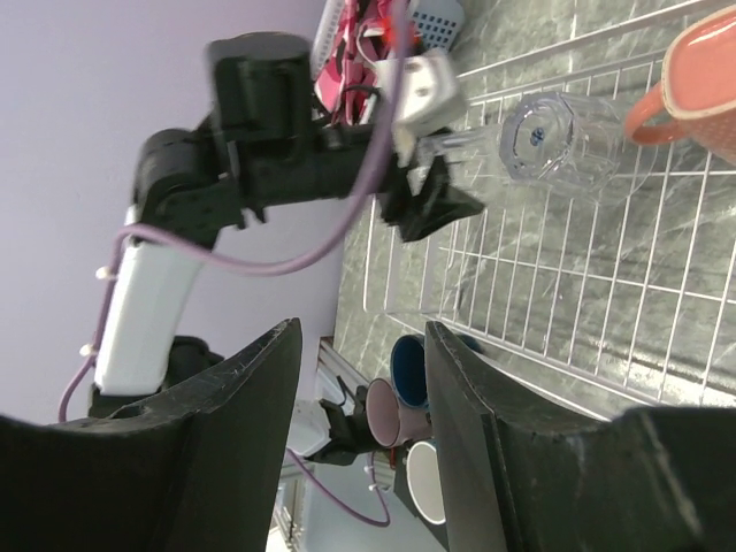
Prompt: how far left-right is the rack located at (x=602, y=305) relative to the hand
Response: 0.22 m to the right

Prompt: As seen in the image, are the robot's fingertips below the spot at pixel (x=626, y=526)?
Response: no

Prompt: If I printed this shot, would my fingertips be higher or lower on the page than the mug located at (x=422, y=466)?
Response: higher

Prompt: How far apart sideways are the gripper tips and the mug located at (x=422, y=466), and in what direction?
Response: 0.06 m to the right

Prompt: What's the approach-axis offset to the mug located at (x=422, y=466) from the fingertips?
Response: 0.08 m

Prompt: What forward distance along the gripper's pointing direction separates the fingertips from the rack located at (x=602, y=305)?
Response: 0.17 m

